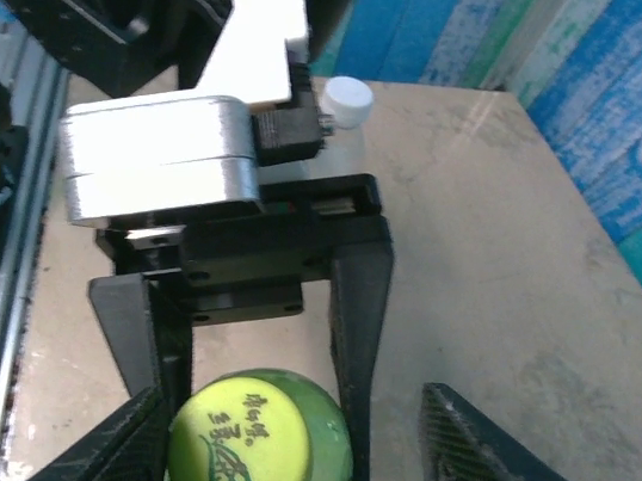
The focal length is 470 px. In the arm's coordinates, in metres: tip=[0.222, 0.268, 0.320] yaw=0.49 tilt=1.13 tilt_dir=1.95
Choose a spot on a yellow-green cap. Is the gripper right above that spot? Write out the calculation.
Yellow-green cap: pixel (242, 450)
Where the gripper would land: (294, 410)
Error right in the picture ~ -0.010 m
Error up in the picture ~ -0.007 m
Picture right, in the arm's axes = (cos(yaw), sin(yaw)) = (cos(0.49), sin(0.49)) = (0.882, 0.471)
Picture up, in the arm's axes = (-sin(yaw), cos(yaw)) = (-0.471, 0.882)
Move = error right * picture right + error up * picture up = -0.010 * (0.882, 0.471) + (-0.007) * (-0.471, 0.882) = (-0.006, -0.011) m
Goal = tip + move = (0.222, 0.268) + (-0.006, -0.011) = (0.216, 0.257) m
Length of the move = sqrt((-0.006)**2 + (-0.011)**2) = 0.013 m
Lined up (within 0.02 m)? 0.013 < 0.02, so yes
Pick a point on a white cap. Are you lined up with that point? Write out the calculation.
White cap: pixel (347, 100)
Where the gripper would land: (294, 410)
Error right in the picture ~ 0.068 m
Error up in the picture ~ 0.276 m
Picture right, in the arm's axes = (cos(yaw), sin(yaw)) = (cos(0.49), sin(0.49)) = (0.882, 0.471)
Picture up, in the arm's axes = (-sin(yaw), cos(yaw)) = (-0.471, 0.882)
Move = error right * picture right + error up * picture up = 0.068 * (0.882, 0.471) + 0.276 * (-0.471, 0.882) = (-0.070, 0.275) m
Goal = tip + move = (0.222, 0.268) + (-0.070, 0.275) = (0.152, 0.543) m
Length of the move = sqrt((-0.070)**2 + 0.275**2) = 0.284 m
Lined up (within 0.02 m)? 0.284 >= 0.02, so no
